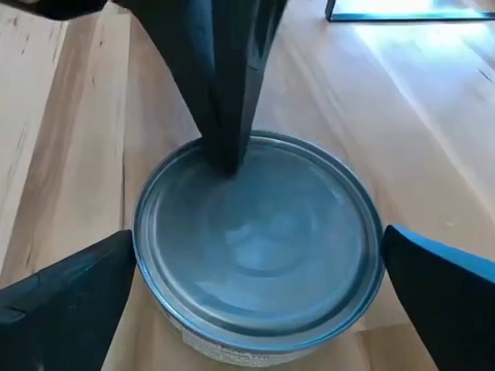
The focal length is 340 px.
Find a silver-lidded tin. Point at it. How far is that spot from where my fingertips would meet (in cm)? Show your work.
Where the fingertips would meet: at (264, 243), depth ≈ 10.9 cm
Silver-lidded tin: at (257, 240), depth ≈ 11.3 cm
Forward = object depth − fingertip depth = 11.3 − 10.9 = 0.4 cm
Right of the fingertips ≈ -0.2 cm
Down from the fingertips ≈ 0.0 cm
Total distance = √(forward² + right² + down²) = √(0.4² + (-0.2)² + 0.0²) = 0.4 cm
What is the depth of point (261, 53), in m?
0.118
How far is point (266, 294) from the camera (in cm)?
10.1
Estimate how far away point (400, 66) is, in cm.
21.7
